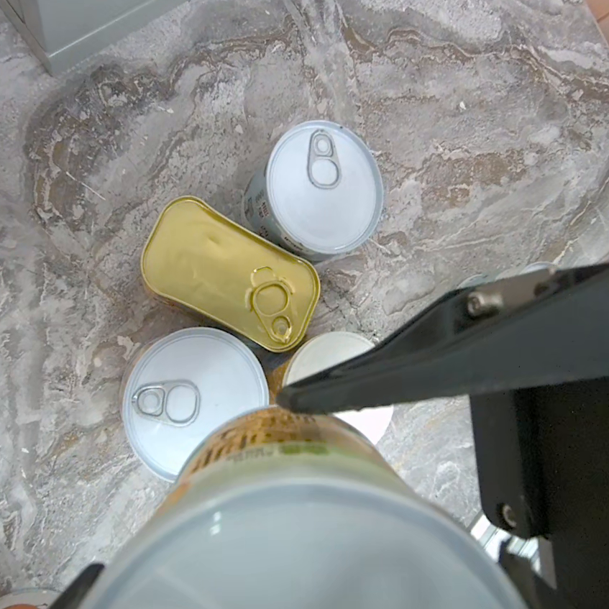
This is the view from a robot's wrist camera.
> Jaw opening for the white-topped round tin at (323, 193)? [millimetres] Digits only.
76
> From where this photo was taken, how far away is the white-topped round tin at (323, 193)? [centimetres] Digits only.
28.6
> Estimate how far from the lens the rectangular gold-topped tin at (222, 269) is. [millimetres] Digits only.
273
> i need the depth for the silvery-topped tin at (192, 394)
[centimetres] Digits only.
25.1
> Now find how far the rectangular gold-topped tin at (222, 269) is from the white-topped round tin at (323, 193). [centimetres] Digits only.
7.3
